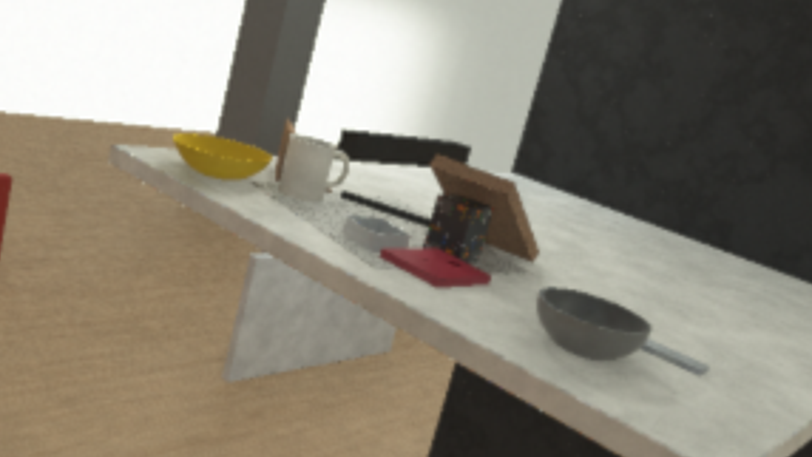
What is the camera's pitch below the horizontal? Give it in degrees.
13

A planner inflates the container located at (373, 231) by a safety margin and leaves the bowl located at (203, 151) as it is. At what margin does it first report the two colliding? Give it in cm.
17.9

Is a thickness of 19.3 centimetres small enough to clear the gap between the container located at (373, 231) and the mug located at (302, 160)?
no

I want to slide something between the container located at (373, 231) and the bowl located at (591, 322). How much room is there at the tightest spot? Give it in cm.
21.2

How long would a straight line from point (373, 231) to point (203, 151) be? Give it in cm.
26.0

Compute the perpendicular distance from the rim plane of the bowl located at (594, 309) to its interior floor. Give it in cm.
3.7

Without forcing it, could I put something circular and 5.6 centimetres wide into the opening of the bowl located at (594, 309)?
yes

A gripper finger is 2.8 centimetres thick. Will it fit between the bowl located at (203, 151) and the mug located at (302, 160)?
no

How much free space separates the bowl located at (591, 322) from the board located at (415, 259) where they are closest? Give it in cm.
10.9

